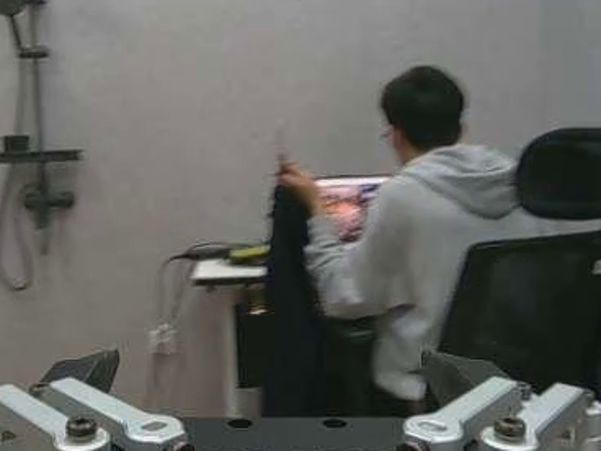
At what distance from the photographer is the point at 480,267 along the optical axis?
1138 millimetres

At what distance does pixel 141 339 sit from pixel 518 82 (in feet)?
5.449

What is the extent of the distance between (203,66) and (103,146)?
46.1 cm

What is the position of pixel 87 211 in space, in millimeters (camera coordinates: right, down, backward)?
(-779, -51, -2295)

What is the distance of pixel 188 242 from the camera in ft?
7.676

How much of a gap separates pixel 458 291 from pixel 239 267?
3.111 ft

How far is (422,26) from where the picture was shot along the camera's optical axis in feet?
7.583

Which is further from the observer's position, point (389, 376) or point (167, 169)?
point (167, 169)

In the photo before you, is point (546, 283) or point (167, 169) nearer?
point (546, 283)

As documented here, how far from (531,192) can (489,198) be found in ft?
0.703

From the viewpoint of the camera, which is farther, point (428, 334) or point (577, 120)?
point (577, 120)

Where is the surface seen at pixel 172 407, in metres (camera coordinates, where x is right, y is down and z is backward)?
(-0.482, 0.684, -2.389)

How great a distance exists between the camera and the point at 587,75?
6.819ft

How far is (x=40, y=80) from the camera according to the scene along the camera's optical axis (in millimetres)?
2221

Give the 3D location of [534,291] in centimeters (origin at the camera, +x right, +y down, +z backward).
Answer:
(41.9, 11.9, -120.1)

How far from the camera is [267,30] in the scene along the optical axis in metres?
2.267

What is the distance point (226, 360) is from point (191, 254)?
1.259 feet

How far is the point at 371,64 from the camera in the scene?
2314mm

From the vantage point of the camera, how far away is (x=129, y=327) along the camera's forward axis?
236.4cm

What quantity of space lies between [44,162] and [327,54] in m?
1.067

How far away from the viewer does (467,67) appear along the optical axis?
2336mm
